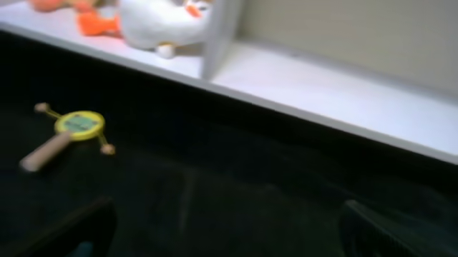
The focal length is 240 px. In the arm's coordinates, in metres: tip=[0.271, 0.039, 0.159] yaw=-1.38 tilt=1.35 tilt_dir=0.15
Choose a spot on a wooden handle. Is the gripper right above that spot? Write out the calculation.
Wooden handle: at (40, 156)
Going straight down, the gripper lands: below the picture
Offset right in the picture ≈ -0.181 m
Offset up in the picture ≈ 0.107 m
Picture right, in the arm's axes = (cos(yaw), sin(yaw)) = (cos(-1.38), sin(-1.38)) = (0.190, -0.982)
Picture up, in the arm's axes = (-sin(yaw), cos(yaw)) = (0.982, 0.190)
Move = offset right * picture right + offset up * picture up = -0.181 * (0.190, -0.982) + 0.107 * (0.982, 0.190) = (0.071, 0.198) m
Target = tip + move = (0.271, 0.039) + (0.071, 0.198) = (0.342, 0.237) m
Distance to move = sqrt(0.071^2 + 0.198^2) = 0.210 m
Lined up (within 0.02 m)? 0.210 >= 0.02, so no
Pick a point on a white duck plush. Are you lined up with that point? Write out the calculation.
White duck plush: at (159, 25)
Going straight down, the gripper lands: below the picture
Offset right in the picture ≈ -0.086 m
Offset up in the picture ≈ 0.237 m
Picture right, in the arm's axes = (cos(yaw), sin(yaw)) = (cos(-1.38), sin(-1.38)) = (0.190, -0.982)
Picture up, in the arm's axes = (-sin(yaw), cos(yaw)) = (0.982, 0.190)
Move = offset right * picture right + offset up * picture up = -0.086 * (0.190, -0.982) + 0.237 * (0.982, 0.190) = (0.216, 0.129) m
Target = tip + move = (0.271, 0.039) + (0.216, 0.129) = (0.487, 0.168) m
Distance to move = sqrt(0.216^2 + 0.129^2) = 0.252 m
Lined up (within 0.02 m)? 0.252 >= 0.02, so no
